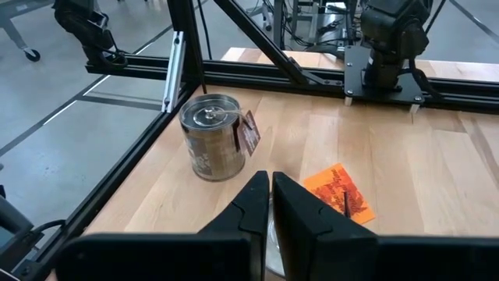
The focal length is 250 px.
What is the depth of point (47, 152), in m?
1.628
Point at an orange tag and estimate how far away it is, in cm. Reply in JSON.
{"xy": [328, 184], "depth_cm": 20.3}
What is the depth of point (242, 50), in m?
0.650
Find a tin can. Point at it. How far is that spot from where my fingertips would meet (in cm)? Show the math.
Where the fingertips would meet: pixel (272, 182), depth ≈ 10.9 cm
Tin can: pixel (210, 125), depth ≈ 29.1 cm
Forward = object depth - fingertip depth = 29.1 - 10.9 = 18.2 cm
Right of the fingertips ≈ -5.3 cm
Down from the fingertips ≈ -3.4 cm
Straight-line distance = √(forward² + right² + down²) = √(18.2² + (-5.3)² + (-3.4)²) = 19.3 cm
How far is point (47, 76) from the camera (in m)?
2.449
